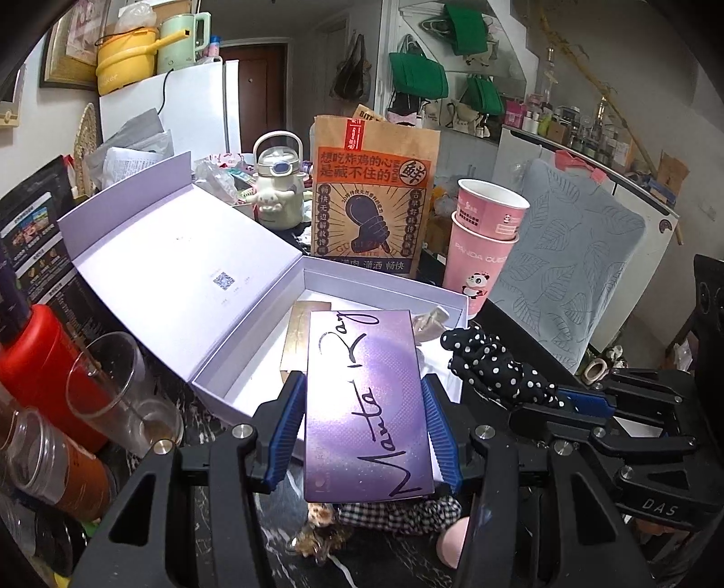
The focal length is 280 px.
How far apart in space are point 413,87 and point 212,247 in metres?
1.798

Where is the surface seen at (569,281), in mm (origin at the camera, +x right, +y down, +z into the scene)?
(616, -73, 652)

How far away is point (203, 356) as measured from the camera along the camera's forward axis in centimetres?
22.2

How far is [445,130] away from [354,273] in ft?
7.546

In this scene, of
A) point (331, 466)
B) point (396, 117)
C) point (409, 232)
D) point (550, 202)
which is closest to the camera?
point (331, 466)

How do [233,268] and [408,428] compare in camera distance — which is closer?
[408,428]

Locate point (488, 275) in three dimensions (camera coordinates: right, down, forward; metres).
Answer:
(0.154, -0.037, 0.309)

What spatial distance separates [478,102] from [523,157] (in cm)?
92.6

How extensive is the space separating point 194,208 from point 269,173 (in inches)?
7.05

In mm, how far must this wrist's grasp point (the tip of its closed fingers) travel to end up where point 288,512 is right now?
158

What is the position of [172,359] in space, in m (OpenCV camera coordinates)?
(-0.170, 0.048, 0.204)

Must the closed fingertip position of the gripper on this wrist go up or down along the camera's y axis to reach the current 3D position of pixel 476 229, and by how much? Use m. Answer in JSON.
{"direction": "up", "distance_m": 0.118}

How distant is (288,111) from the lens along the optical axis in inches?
118.28

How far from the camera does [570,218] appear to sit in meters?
0.628

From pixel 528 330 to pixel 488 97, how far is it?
6.914 ft

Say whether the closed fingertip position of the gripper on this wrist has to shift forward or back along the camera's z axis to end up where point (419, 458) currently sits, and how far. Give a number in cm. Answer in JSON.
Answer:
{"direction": "back", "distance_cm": 3.5}

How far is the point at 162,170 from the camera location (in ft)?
0.894

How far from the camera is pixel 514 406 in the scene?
0.118 meters

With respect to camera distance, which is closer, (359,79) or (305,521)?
(305,521)

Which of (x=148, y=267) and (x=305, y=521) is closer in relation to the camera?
(x=305, y=521)

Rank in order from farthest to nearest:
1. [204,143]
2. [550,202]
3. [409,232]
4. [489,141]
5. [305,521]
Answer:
[489,141] > [204,143] > [550,202] > [409,232] > [305,521]

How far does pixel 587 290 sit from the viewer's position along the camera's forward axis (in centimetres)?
61.4

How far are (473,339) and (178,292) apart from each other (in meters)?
0.271

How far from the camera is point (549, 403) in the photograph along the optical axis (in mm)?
110

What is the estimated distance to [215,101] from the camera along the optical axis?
0.649m

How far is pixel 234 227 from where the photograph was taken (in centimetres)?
32.7

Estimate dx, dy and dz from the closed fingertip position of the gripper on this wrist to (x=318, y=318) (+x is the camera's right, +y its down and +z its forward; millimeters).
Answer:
(-20, -29, 1)
